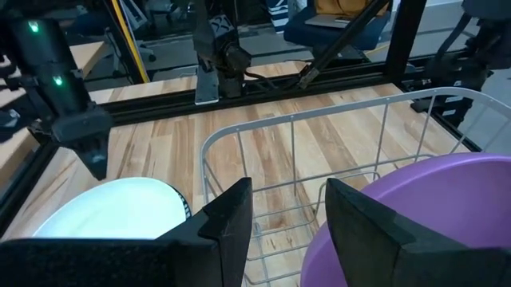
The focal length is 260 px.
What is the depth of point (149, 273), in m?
0.036
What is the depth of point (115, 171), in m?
0.453
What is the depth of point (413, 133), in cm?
45.9
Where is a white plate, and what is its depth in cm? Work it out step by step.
Position in the image: (132, 207)
Edges: (60, 208), (184, 208)
Size in pixels = 184 - 60 = 124 px
Real size ≈ 17.2 cm
Depth = focal length · real size / size in pixels = 260 · 17.2 / 124 = 36.1 cm
